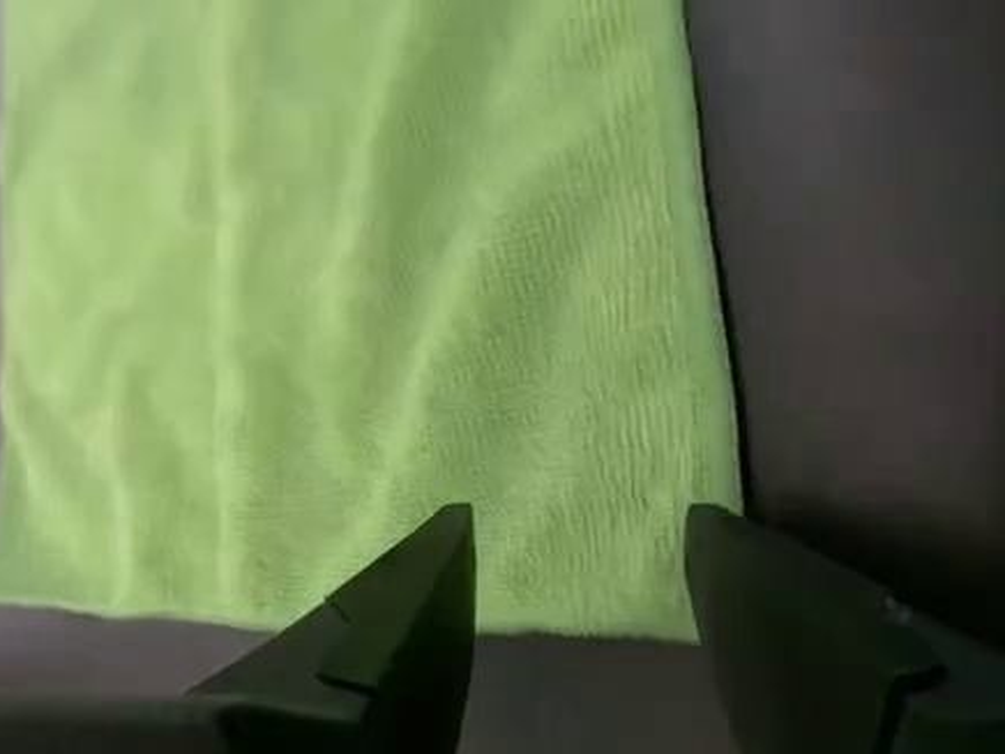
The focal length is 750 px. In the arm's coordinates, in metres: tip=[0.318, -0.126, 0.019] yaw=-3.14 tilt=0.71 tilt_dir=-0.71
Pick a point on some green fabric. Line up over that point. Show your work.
Green fabric: at (360, 319)
Going straight down, the gripper lands at: (629, 545)
Offset right in the image ≈ -0.062 m
Offset up in the image ≈ 0.045 m
Image right, in the arm's axes = (cos(yaw), sin(yaw)) = (cos(-3.14), sin(-3.14)) = (-1.000, -0.002)
Image up, in the arm's axes = (-sin(yaw), cos(yaw)) = (0.002, -1.000)
Move = offset right × image right + offset up × image up = -0.062 × (-1.000, -0.002) + 0.045 × (0.002, -1.000) = (0.062, -0.045) m
New position = tip + move = (0.318, -0.126) + (0.062, -0.045) = (0.380, -0.171) m
Distance to move = √(0.062² + (-0.045)²) = 0.077 m
Lined up to begin with (within 0.02 m)? 0.077 ≥ 0.02, so no
